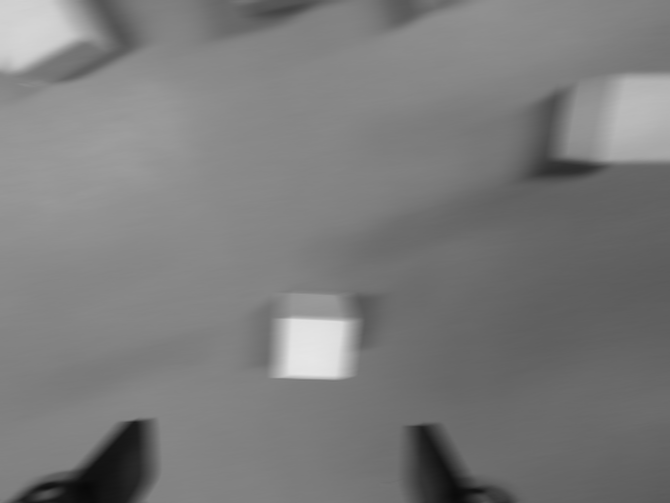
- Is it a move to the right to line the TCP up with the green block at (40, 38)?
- Nope.
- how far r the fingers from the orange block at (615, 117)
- It's 13.6 inches.
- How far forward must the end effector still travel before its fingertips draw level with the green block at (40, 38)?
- 6.2 inches from the fingertips.
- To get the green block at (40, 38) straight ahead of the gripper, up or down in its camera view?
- I'd say up.
